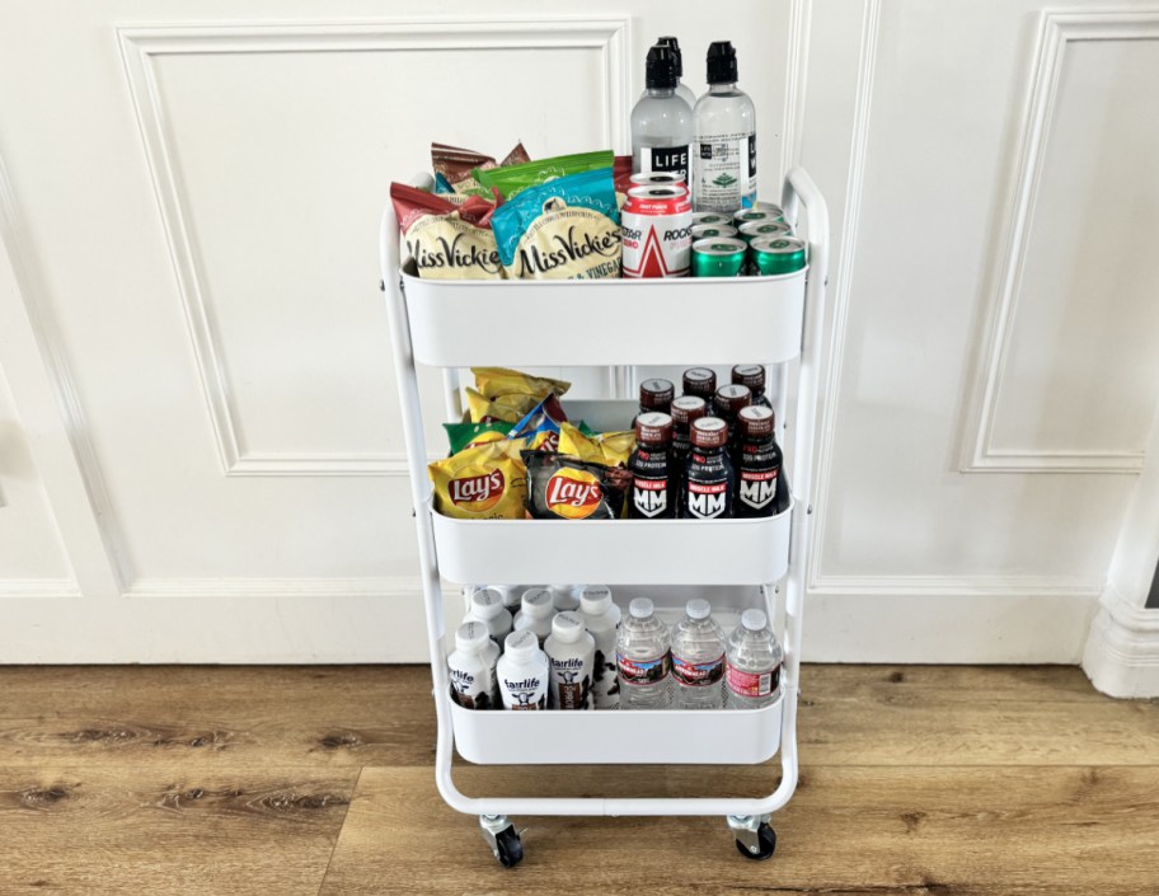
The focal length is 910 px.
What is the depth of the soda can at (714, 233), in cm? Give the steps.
Edges: (691, 235), (736, 229)
Physical span ≈ 4.8 cm
Apparent span = sqrt((736 - 691)^2 + (235 - 229)^2) = 45 px
Depth = focal length * physical span / apparent span = 910 * 4.8 / 45 = 97.1 cm
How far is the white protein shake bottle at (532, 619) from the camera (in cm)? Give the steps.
Edges: (535, 587), (541, 644)
Physical span ≈ 7.7 cm
Apparent span = sqrt((541 - 535)^2 + (644 - 587)^2) = 57 px
Depth = focal length * physical span / apparent span = 910 * 7.7 / 57 = 122.9 cm
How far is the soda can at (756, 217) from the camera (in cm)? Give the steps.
Edges: (732, 220), (782, 214)
Physical span ≈ 5.5 cm
Apparent span = sqrt((782 - 732)^2 + (220 - 214)^2) = 50 px
Depth = focal length * physical span / apparent span = 910 * 5.5 / 50 = 100.1 cm
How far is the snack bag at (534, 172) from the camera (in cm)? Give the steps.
Edges: (478, 185), (613, 164)
Physical span ≈ 14.8 cm
Apparent span = sqrt((613 - 478)^2 + (185 - 164)^2) = 137 px
Depth = focal length * physical span / apparent span = 910 * 14.8 / 137 = 98.3 cm
